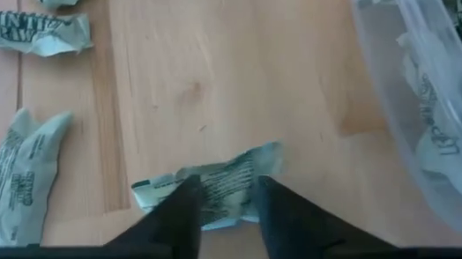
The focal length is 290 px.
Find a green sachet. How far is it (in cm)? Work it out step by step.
Location: (41, 34)
Opposite edges: (18, 50), (20, 12)
Size in pixels = √((20 − 18)² + (50 − 12)²) = 38 px
Real size ≈ 1.7 cm
Depth = focal length × real size ÷ size in pixels = 290 × 1.7 ÷ 38 = 13.0 cm
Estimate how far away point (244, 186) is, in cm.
10.5
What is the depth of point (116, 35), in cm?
13.3
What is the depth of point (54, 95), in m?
0.127
